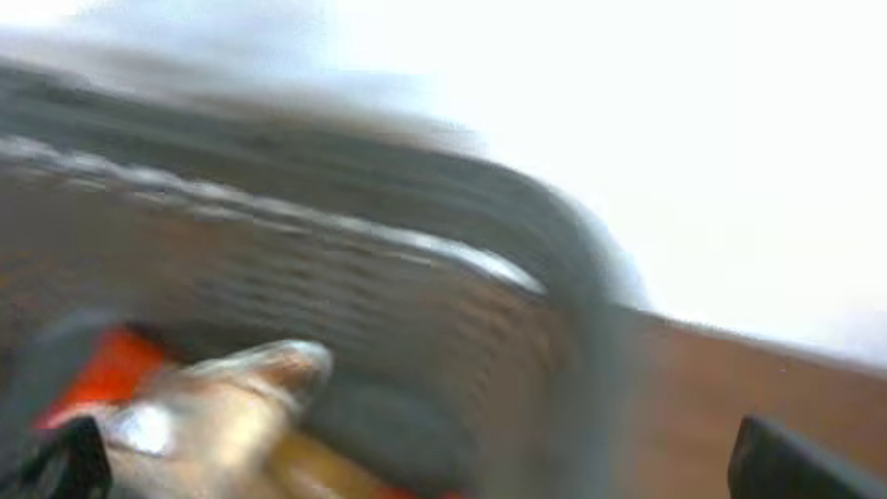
[request] You're trying to reach the packets seen at (218, 424). Move left or right?
[reply] Left
[request] How far should the end effector advance along its axis to be level with the packets seen at (218, 424)?
[reply] 20.4 centimetres
